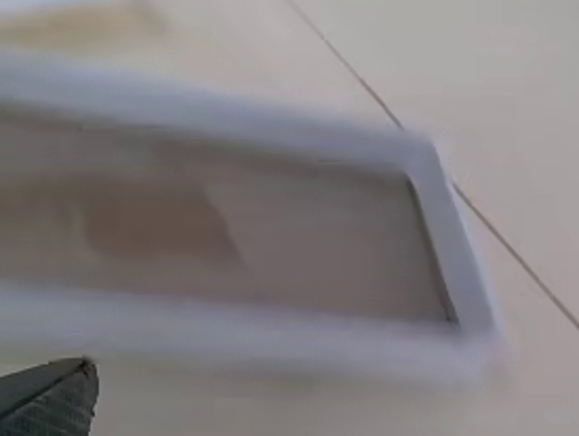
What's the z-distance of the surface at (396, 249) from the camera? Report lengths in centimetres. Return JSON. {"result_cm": 28.9}
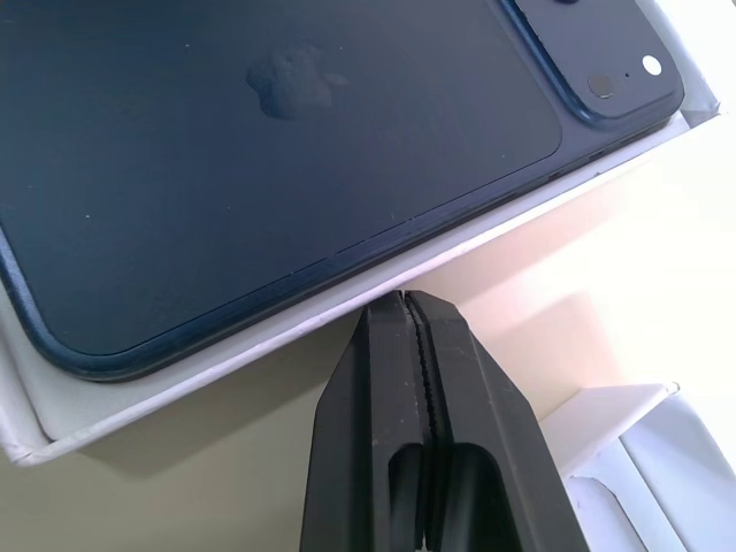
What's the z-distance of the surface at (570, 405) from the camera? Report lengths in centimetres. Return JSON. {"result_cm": 13.0}
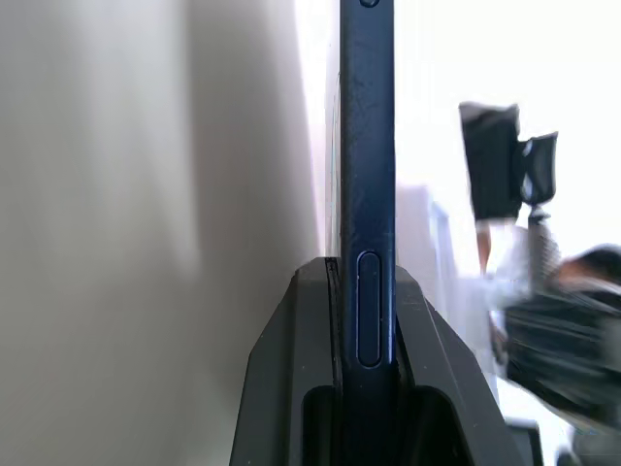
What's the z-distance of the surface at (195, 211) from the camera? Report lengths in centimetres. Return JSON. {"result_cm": 11.1}
